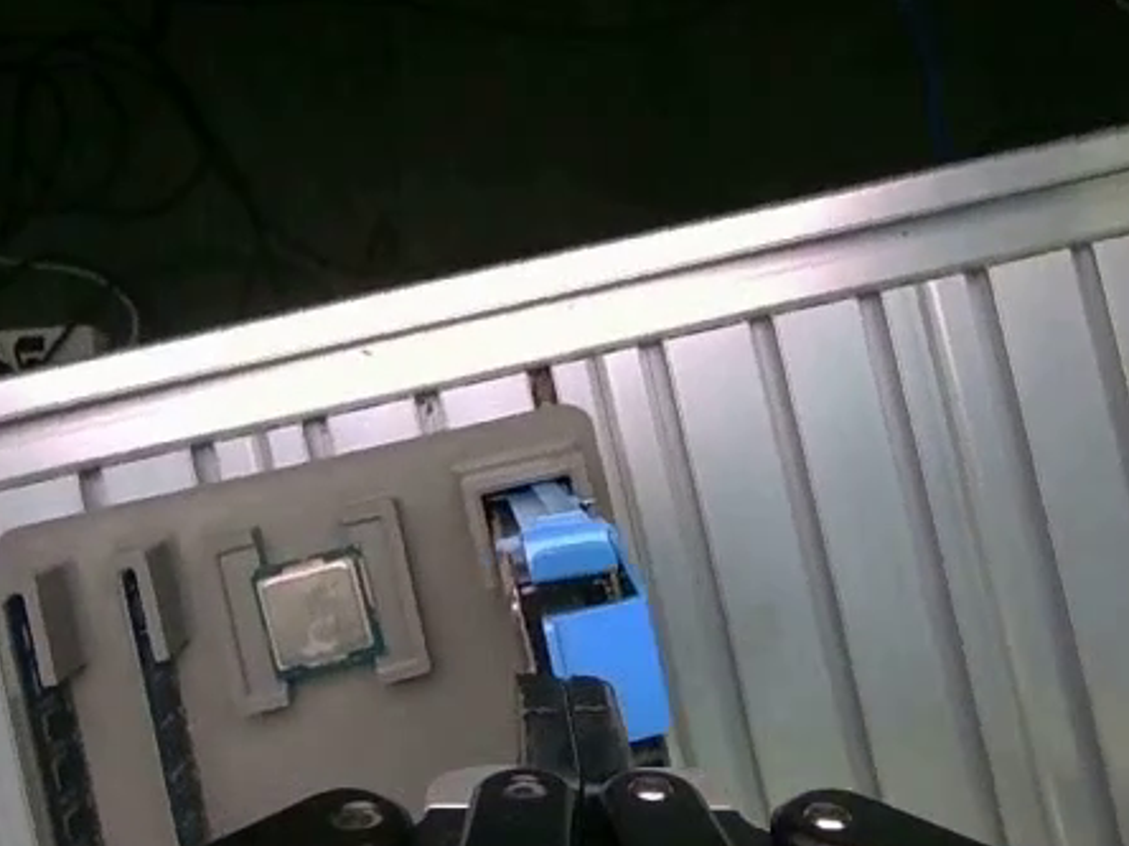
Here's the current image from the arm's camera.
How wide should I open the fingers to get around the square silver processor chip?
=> 34mm.
